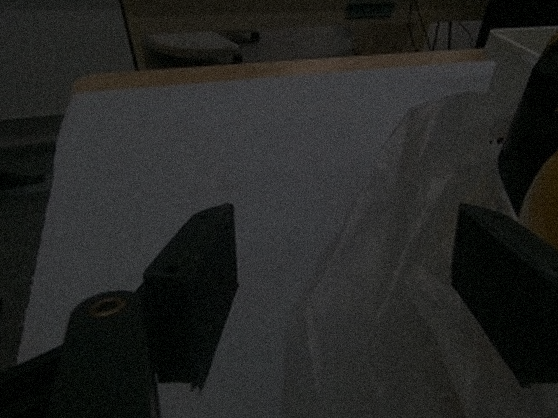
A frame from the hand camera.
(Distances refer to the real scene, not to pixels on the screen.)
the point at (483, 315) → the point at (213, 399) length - 0.14m
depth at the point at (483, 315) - 0.08m
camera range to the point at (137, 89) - 0.40m
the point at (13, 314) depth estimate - 0.89m
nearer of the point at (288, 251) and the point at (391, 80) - The point at (288, 251)
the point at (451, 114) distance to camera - 0.17m
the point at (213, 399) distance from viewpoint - 0.18m
